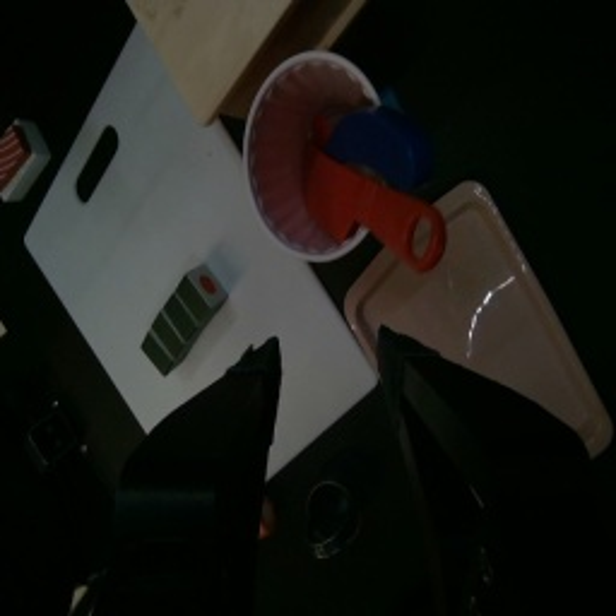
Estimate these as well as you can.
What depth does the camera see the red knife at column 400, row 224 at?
19.0 cm
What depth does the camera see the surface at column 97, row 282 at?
43.0 cm
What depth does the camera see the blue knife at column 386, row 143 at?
20.1 cm
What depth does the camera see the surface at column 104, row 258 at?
42.0 cm
